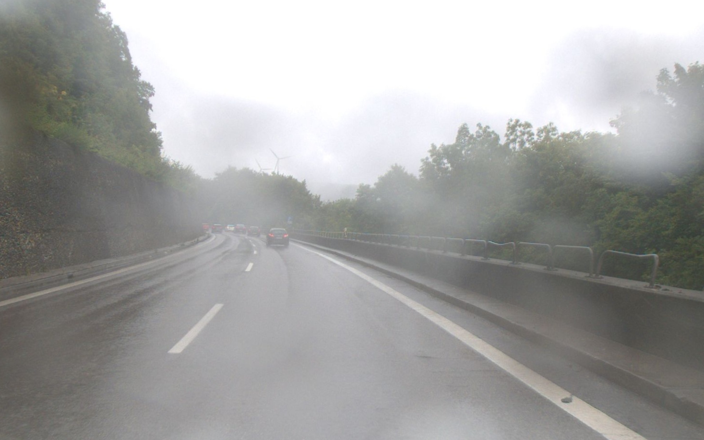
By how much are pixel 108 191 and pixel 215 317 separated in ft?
70.8

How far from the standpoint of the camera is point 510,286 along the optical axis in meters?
15.0

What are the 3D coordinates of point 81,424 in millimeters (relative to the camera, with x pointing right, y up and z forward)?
(-2078, -1500, 5913)

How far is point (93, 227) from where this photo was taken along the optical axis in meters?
28.5

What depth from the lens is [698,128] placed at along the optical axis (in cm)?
2945

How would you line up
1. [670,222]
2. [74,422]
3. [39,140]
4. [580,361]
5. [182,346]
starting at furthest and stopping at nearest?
[670,222]
[39,140]
[182,346]
[580,361]
[74,422]

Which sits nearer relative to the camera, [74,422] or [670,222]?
[74,422]

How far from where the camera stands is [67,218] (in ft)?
83.6

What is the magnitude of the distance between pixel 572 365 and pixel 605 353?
40cm

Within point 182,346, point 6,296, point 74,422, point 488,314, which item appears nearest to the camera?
point 74,422

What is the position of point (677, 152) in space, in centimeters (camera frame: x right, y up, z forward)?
(1411, 278, 3382)

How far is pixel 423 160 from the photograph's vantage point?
6463cm

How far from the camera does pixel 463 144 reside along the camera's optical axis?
6119 centimetres

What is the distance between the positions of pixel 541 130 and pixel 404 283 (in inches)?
1506

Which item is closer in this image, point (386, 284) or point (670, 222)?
point (386, 284)

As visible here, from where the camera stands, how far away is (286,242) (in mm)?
62535

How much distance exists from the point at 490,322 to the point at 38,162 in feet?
54.1

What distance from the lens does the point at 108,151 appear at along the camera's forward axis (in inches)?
1484

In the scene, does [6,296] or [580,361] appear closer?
[580,361]

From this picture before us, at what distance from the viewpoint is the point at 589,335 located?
1038cm

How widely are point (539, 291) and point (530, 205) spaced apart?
110 feet

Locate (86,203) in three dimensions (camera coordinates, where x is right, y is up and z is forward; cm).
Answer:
(-973, 57, 2834)

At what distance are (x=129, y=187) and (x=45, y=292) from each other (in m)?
22.1
